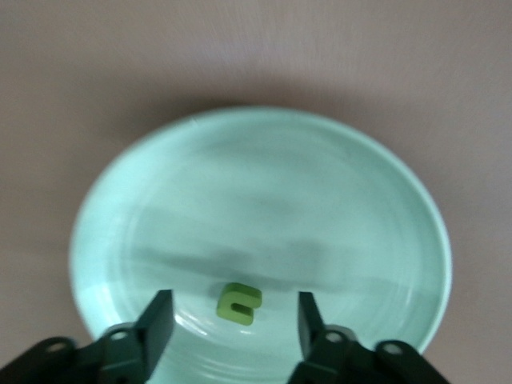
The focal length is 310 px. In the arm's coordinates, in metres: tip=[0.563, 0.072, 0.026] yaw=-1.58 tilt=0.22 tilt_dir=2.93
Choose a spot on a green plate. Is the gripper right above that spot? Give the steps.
Green plate: pixel (278, 202)
Spot straight below the gripper: (241, 278)
Gap right in the image ≈ 0.022 m
Gap up in the image ≈ 0.050 m
Image right, in the arm's axes = (cos(yaw), sin(yaw)) = (cos(-1.58), sin(-1.58)) = (-0.009, -1.000)
Image up, in the arm's axes = (-sin(yaw), cos(yaw)) = (1.000, -0.009)
Move = gap right · image right + gap up · image up = 0.022 · (-0.009, -1.000) + 0.050 · (1.000, -0.009) = (0.050, -0.022) m
Target = tip + move = (0.563, 0.072) + (0.050, -0.022) = (0.613, 0.050) m
Length of the move = √(0.050² + (-0.022)²) = 0.055 m
Lined up (within 0.02 m)? 0.055 ≥ 0.02, so no
